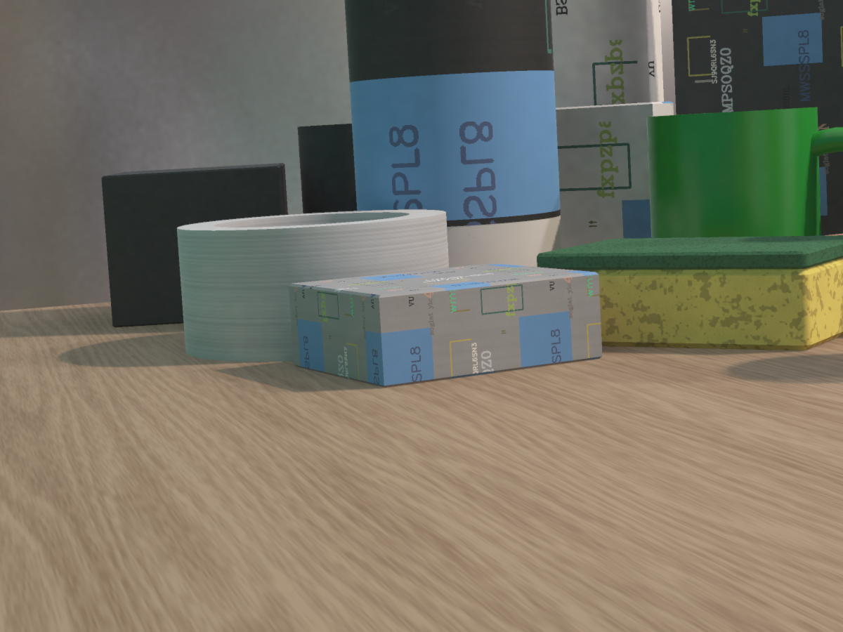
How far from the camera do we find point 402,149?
0.706 metres

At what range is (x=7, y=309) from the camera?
14.211ft

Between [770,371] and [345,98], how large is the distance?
3827 millimetres

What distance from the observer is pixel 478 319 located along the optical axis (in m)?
0.557

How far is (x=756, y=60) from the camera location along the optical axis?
2.630 feet

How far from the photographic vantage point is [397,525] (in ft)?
1.162

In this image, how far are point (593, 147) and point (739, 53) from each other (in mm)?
82

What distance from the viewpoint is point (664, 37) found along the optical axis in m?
4.318

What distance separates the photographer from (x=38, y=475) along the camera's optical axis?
1.413ft

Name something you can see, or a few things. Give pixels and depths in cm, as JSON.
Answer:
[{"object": "sponge", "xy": [714, 290], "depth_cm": 58.5}]

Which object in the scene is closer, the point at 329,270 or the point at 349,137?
the point at 329,270

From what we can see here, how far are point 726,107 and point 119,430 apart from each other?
41.3 cm

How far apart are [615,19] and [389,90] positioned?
0.198m

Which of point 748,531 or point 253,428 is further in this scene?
point 253,428

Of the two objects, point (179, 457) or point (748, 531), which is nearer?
point (748, 531)

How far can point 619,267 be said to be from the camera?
603mm

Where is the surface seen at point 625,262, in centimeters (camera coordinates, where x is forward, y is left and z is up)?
(60.1, -7.1, 1.9)

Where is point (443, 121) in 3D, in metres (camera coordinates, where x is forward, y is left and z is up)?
(0.699, -0.009, 0.079)
